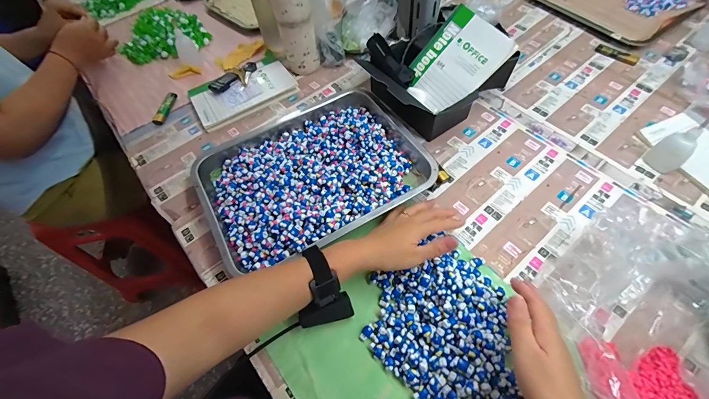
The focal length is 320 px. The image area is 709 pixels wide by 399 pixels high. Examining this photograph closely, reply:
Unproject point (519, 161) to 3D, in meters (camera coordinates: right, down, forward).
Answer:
(0.284, -0.065, 0.548)

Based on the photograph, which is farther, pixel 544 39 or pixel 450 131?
pixel 544 39

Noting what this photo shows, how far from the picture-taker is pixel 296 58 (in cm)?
65.4

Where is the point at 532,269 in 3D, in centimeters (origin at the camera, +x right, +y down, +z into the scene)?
(24.9, 9.9, 44.7)

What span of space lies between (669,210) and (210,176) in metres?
0.737

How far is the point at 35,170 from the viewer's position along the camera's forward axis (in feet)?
2.361

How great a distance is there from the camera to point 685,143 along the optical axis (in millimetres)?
475

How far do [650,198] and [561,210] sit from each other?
0.463 feet

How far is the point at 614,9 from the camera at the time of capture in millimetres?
740

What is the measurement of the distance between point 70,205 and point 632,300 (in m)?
1.133

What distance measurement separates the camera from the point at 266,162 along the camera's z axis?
1.762ft

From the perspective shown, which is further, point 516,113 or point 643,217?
point 516,113

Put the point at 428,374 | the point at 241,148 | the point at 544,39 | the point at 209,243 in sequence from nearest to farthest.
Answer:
1. the point at 428,374
2. the point at 209,243
3. the point at 241,148
4. the point at 544,39

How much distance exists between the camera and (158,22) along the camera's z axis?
33.39 inches

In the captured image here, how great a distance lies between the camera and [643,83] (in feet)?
2.045

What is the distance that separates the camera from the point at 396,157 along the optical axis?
54.4 cm

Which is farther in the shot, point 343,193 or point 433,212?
point 343,193

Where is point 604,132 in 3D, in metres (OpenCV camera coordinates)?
(0.443, -0.118, 0.565)

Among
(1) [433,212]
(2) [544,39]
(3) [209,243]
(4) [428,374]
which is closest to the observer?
(4) [428,374]

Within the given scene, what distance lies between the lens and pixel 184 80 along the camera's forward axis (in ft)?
2.409

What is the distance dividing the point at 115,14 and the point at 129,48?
1.172 feet

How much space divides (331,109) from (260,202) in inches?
9.54

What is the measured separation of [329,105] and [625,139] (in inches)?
20.81
